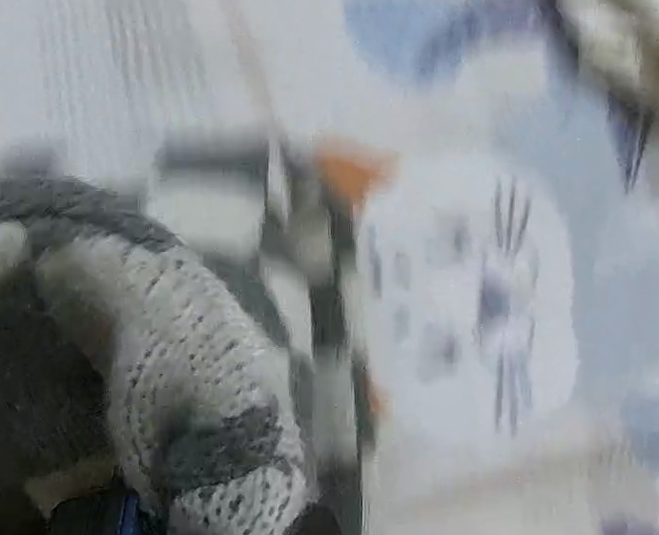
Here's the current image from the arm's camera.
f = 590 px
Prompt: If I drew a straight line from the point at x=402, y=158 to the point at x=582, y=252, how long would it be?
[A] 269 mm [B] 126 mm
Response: [B] 126 mm

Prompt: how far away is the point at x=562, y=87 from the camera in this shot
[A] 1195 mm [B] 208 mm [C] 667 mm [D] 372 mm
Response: [D] 372 mm

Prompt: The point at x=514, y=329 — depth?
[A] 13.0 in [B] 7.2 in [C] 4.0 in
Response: [A] 13.0 in

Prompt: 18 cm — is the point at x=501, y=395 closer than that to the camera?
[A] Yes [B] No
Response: [B] No

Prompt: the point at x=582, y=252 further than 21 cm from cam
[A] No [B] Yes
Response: [B] Yes

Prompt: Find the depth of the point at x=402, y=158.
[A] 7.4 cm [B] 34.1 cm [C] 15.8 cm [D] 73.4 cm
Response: [B] 34.1 cm

